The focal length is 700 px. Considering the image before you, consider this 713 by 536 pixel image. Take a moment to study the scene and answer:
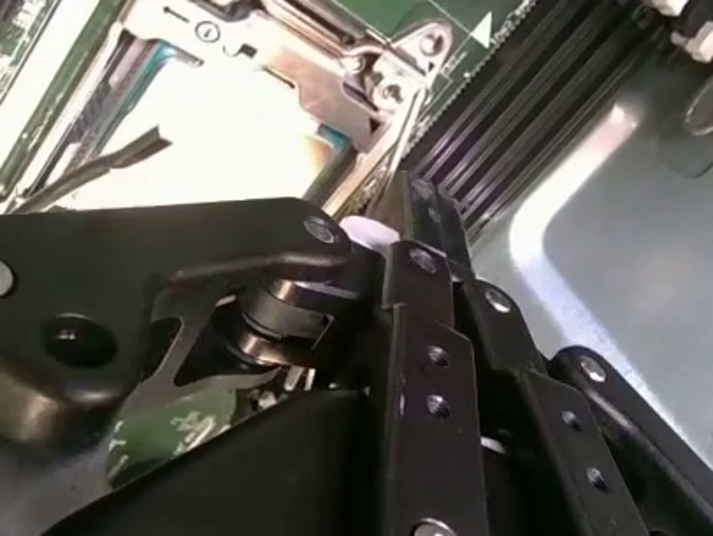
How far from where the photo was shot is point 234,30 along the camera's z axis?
124 mm

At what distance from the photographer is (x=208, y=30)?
4.82 inches

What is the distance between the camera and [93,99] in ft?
0.411

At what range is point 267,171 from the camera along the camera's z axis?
5.80 inches

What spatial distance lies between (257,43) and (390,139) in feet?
0.139

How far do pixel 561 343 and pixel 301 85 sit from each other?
9.6 centimetres

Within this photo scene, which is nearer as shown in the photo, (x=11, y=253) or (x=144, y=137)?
(x=11, y=253)

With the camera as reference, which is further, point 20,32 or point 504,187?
point 504,187

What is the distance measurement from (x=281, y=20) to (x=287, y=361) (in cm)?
6.3

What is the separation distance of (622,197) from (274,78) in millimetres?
101

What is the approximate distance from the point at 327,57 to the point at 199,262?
64 mm

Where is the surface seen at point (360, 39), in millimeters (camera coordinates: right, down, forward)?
(1, -46, 138)

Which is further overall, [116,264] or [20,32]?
[20,32]

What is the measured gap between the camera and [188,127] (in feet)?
0.438

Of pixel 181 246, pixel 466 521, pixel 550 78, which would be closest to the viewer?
pixel 466 521

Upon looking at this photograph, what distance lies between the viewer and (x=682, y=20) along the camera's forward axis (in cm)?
14.6

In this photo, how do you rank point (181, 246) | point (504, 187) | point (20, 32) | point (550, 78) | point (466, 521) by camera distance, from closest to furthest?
point (466, 521), point (181, 246), point (20, 32), point (550, 78), point (504, 187)

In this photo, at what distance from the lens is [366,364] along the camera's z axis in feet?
0.309

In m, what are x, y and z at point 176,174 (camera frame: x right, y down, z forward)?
(-0.036, -0.019, 0.140)

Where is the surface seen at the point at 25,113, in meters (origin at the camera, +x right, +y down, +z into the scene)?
(-0.059, -0.028, 0.125)

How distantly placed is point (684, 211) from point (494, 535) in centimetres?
12.3

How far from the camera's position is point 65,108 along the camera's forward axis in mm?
126

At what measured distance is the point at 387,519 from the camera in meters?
0.064
